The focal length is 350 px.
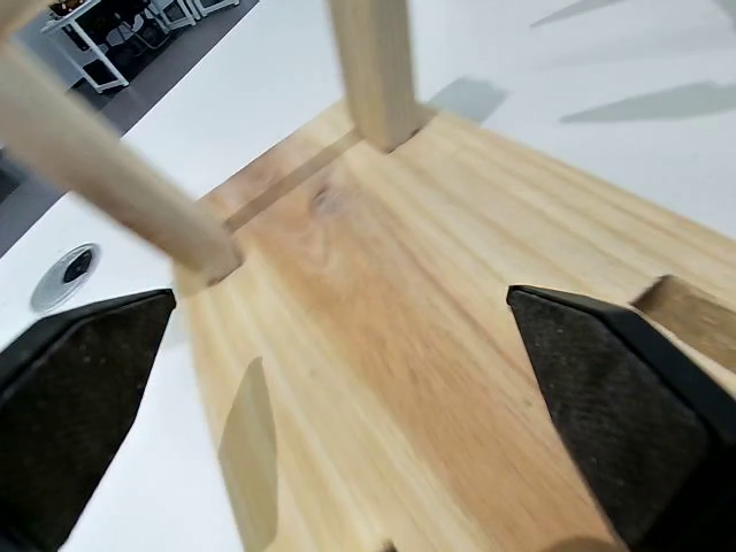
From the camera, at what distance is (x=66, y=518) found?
61 mm

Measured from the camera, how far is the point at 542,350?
8.2cm

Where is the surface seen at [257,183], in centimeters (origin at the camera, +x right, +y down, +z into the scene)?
(-5.6, -5.5, 18.6)

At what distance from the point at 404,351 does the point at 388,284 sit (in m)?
0.027

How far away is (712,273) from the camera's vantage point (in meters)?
0.095

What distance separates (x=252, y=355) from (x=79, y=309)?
2.61 inches

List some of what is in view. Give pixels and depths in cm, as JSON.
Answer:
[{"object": "board", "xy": [436, 322], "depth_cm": 11.4}]

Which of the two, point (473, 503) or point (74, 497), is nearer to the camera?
point (74, 497)

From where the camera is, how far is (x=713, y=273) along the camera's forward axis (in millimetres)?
95

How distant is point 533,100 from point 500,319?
0.147 metres

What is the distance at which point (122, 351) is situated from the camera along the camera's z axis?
7.7 cm

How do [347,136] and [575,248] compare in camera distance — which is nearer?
[575,248]

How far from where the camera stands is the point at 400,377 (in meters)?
0.108

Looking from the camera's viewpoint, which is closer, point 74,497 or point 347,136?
point 74,497

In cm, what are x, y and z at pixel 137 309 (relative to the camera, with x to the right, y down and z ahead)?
(-5.3, 0.5, 8.2)

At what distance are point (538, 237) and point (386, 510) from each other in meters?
0.096

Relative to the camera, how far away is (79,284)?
0.787 ft

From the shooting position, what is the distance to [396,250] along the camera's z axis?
0.135 m
